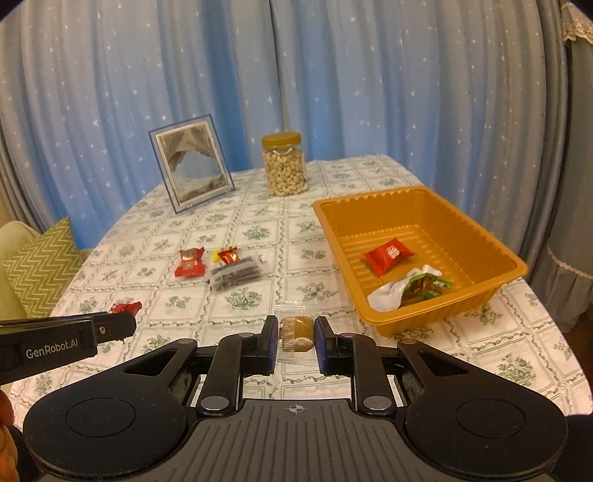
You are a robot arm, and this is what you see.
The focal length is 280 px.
Is the red snack packet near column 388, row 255 narrow enough to go between the gripper's fingers at their full opening of 1.7in?
(a) No (b) Yes
b
Camera stays still; the red snack packet moves. Right or left to be horizontally centred?
(a) right (b) left
b
Left or right: in which direction does the orange tray near column 447, row 240 need to move to be horizontally centred, with the camera kept still?
(a) left (b) right
a
